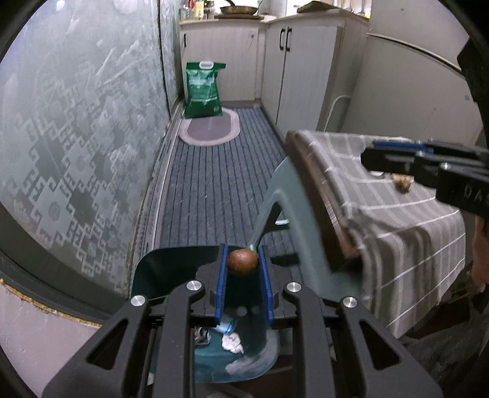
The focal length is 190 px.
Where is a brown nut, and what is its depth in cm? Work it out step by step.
Position in the image: (243, 260)
Edge pixels: (242, 249), (242, 275)
Size in pixels = 275 - 249 = 26 px
Physical size ≈ 1.7 cm
Depth = focal length * physical size / size in pixels = 190 * 1.7 / 26 = 12.4 cm
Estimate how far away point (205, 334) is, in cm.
39.5
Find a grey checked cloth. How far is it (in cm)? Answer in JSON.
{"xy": [398, 253], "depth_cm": 10.9}
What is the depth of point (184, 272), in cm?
35.3
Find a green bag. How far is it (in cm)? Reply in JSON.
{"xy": [202, 103], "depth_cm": 112.9}
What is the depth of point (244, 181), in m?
0.818
